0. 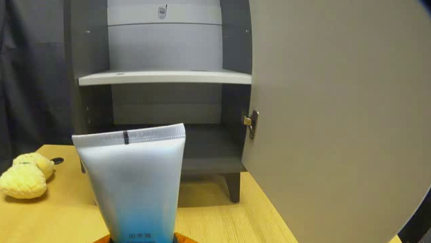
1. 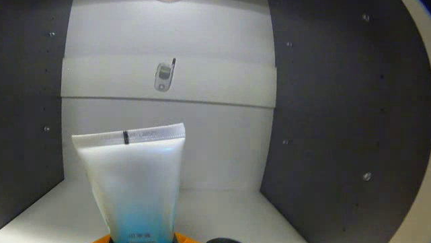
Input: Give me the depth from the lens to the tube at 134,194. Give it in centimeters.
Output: Maybe 8.1 cm.
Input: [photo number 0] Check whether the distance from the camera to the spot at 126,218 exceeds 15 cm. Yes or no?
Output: no
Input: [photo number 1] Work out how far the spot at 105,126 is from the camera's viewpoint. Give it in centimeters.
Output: Somewhere near 27.8 cm.
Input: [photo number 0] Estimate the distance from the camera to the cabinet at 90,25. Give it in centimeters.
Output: It's about 36.6 cm away.
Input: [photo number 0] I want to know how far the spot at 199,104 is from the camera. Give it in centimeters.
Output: It's 61.5 cm away.
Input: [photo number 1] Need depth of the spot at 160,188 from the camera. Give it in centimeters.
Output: That's 8.5 cm.
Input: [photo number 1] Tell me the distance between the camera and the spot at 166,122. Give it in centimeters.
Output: About 29.4 cm.
